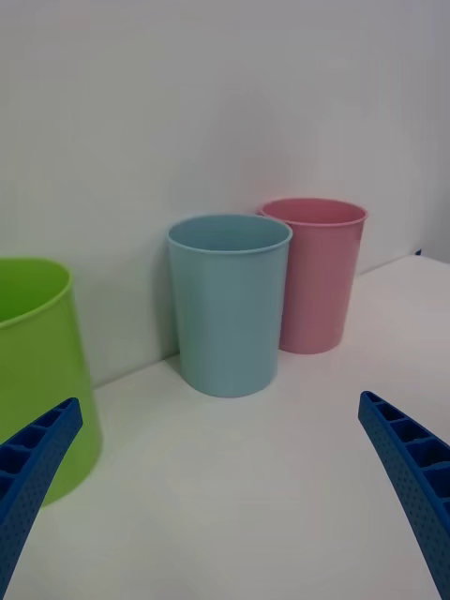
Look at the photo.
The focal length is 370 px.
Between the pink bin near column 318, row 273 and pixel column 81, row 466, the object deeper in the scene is the pink bin near column 318, row 273.
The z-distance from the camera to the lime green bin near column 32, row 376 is 326 millimeters.
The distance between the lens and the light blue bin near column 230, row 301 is 454 millimeters.
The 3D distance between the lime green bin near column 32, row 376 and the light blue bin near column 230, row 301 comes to 230 millimeters.
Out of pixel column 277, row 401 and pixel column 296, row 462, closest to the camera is pixel column 296, row 462.
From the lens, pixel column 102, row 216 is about 464 millimeters away.
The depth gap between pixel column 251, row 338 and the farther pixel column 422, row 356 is 119 millimeters.
